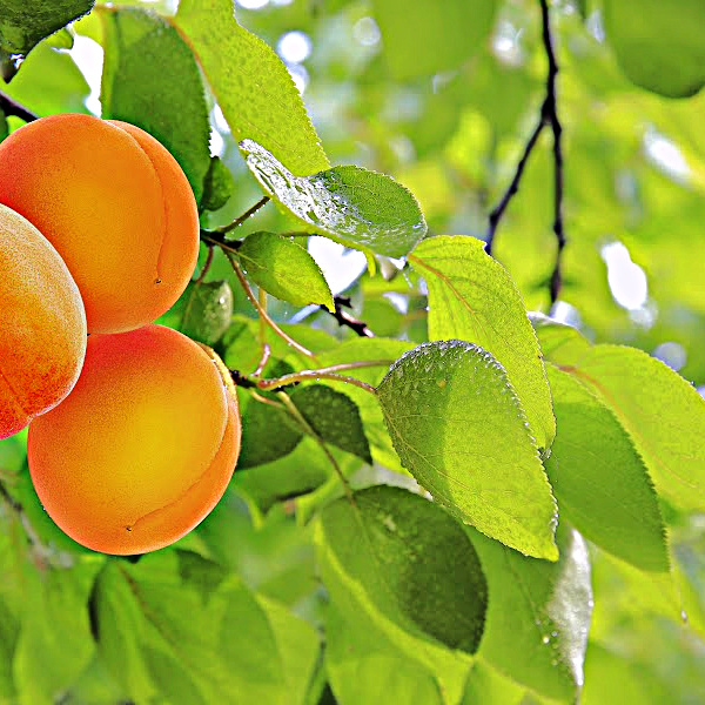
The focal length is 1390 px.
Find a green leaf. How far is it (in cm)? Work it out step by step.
Pixel: (470, 442)
Endpoints: (409, 353), (552, 559)
Apparent size = √((552 - 409)² + (559 - 353)²) = 251 px
Real size ≈ 5.3 cm
Depth = focal length × real size / apparent size = 1390 × 5.3 / 251 = 29.4 cm
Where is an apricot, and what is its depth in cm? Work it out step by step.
Pixel: (135, 443)
Endpoints: (84, 544), (192, 342)
Apparent size = √((192 - 84)² + (544 - 342)²) = 229 px
Real size ≈ 4.9 cm
Depth = focal length × real size / apparent size = 1390 × 4.9 / 229 = 29.7 cm
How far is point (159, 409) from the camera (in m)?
0.297
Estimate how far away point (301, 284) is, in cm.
32.2
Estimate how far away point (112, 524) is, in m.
0.298
